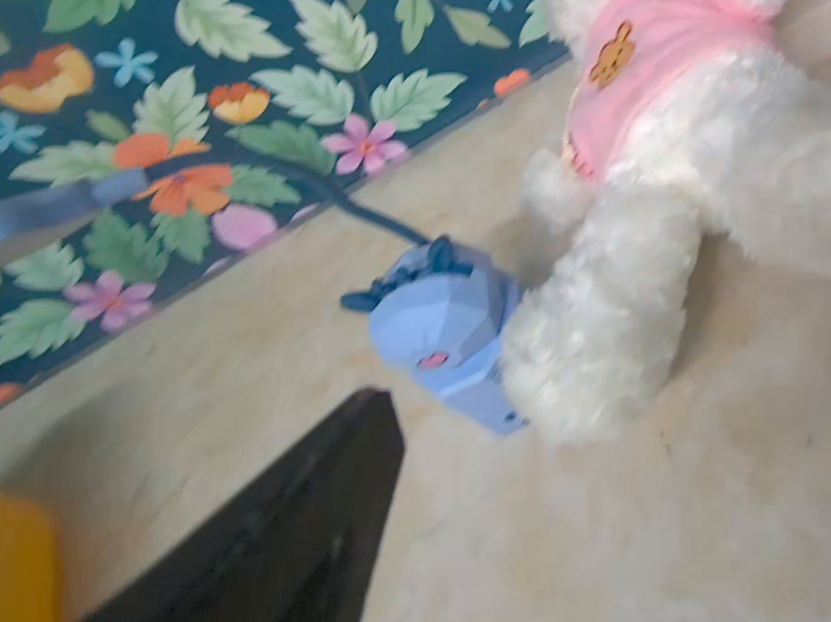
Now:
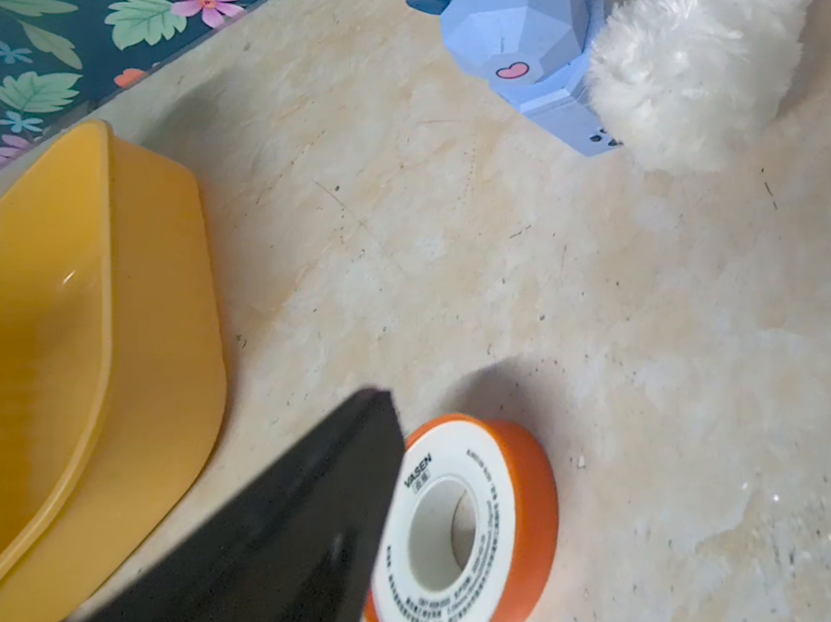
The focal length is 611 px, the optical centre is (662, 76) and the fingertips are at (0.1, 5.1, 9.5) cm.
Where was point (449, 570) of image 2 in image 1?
out of view
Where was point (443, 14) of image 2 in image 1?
[372, 313]
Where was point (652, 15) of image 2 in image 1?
[555, 301]
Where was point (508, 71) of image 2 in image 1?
[429, 360]
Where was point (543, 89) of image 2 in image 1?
[461, 374]
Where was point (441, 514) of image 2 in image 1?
out of view
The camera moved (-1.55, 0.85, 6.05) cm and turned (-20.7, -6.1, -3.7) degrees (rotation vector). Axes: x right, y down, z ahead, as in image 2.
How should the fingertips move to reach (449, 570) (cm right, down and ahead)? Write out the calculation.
Match in image 1: out of view, so can't triangulate
Estimated depth ≈ 23.0 cm
Right of the camera ≈ -8.1 cm
Down from the camera ≈ 17.5 cm
From the fingertips = (right, down, depth) − fingertips = (-8.1, 17.5, 23.0) − (0.1, 5.1, 9.5) = (-8.2, 12.4, 13.5) cm
Between the fingers? no
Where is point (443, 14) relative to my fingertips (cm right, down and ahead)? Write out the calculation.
Match in image 1: (372, 313)
Lens distortion: small, but non-square pixels can throw off triangulation
Estimated depth ≈ 23.2 cm
Right of the camera ≈ -8.3 cm
Down from the camera ≈ -2.2 cm
From the fingertips = (right, down, depth) − fingertips = (-8.3, -2.2, 23.2) − (0.1, 5.1, 9.5) = (-8.4, -7.3, 13.7) cm
Between the fingers? no
